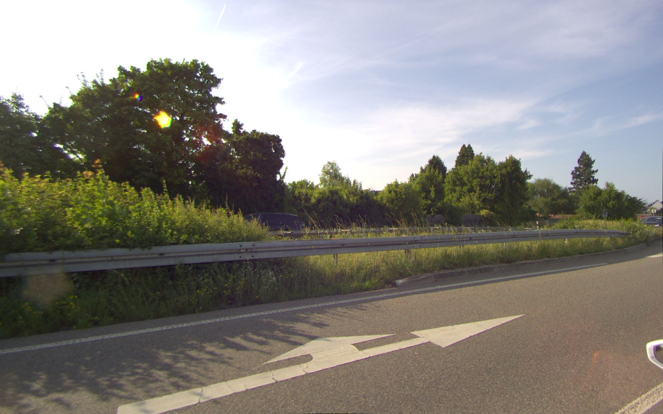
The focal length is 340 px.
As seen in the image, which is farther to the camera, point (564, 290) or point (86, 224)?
point (564, 290)

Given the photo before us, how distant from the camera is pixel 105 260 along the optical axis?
16.1 ft

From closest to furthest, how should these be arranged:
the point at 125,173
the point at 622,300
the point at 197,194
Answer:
the point at 622,300 < the point at 125,173 < the point at 197,194

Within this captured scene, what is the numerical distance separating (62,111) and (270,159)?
12.4 m

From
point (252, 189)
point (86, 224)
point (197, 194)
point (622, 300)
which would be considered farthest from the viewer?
point (252, 189)

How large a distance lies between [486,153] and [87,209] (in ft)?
161

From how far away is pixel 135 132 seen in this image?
22.2 m

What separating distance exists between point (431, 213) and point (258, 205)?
19360mm

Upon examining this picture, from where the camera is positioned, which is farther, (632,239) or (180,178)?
(180,178)

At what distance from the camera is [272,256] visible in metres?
6.60

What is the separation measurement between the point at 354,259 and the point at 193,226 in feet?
10.9

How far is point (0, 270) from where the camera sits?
4.39 m

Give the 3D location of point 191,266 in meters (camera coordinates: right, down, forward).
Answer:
(-2.38, 0.92, 5.67)

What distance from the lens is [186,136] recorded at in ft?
71.7

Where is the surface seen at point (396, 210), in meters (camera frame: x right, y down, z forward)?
(6.02, 0.07, 32.69)

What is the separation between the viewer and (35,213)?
15.0 ft

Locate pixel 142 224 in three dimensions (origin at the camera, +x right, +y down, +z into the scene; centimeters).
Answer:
(-310, 24, 551)

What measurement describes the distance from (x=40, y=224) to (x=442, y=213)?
36486mm

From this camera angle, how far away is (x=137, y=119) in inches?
947

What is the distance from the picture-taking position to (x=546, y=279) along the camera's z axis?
23.4 feet

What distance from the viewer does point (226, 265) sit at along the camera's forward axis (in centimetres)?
598

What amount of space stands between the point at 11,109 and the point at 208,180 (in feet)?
36.1

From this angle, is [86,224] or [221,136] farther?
[221,136]
